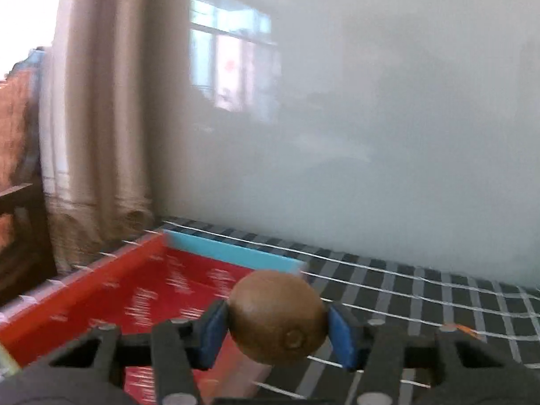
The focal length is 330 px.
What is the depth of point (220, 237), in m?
0.516
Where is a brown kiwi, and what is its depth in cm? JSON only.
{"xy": [277, 315], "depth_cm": 11.1}
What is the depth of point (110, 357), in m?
0.070
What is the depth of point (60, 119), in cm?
48.1
